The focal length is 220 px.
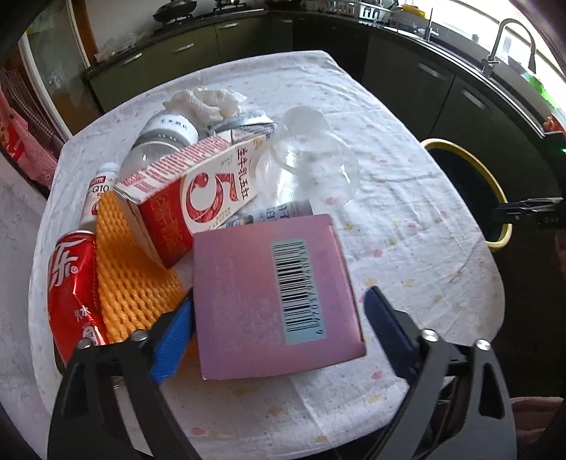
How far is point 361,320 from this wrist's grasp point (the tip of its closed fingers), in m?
0.064

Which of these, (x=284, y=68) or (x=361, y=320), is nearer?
(x=361, y=320)

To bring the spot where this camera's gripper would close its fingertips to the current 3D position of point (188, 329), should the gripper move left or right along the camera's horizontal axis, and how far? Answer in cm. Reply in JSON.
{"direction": "left", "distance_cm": 4.3}

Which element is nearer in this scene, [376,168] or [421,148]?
[376,168]

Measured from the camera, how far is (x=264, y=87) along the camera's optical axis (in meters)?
0.295

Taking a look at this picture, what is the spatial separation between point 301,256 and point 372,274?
0.082 meters

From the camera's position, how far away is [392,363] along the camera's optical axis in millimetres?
71

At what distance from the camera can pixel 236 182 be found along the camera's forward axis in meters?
0.151

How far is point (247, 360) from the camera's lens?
0.082m

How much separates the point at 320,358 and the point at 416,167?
0.226m

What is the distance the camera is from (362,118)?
0.247 meters

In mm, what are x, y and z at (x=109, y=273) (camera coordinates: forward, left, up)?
(102, 105, -24)

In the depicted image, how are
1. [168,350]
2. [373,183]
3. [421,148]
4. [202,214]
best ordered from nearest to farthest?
[168,350] → [202,214] → [373,183] → [421,148]

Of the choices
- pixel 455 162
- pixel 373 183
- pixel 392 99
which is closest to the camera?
pixel 373 183

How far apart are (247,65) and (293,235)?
0.389 m

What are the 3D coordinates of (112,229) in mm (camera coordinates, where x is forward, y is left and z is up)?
(121, 118, 3)

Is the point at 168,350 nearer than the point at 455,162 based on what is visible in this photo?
Yes

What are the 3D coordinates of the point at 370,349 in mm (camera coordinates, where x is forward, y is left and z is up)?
(128, -63, -81)

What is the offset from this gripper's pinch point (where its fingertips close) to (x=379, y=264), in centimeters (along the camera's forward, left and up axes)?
(2.6, -7.7, 1.0)

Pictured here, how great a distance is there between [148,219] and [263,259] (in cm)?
6.1

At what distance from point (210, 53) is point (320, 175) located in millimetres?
1448

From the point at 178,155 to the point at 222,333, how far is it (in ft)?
0.354

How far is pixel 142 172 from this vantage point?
10.6cm

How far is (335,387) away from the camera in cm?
11.6

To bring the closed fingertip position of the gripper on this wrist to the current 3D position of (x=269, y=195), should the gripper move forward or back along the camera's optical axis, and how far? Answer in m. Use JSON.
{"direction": "forward", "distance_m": 0.059}

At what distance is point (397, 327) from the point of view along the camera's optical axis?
0.243ft

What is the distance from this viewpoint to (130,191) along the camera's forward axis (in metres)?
0.091
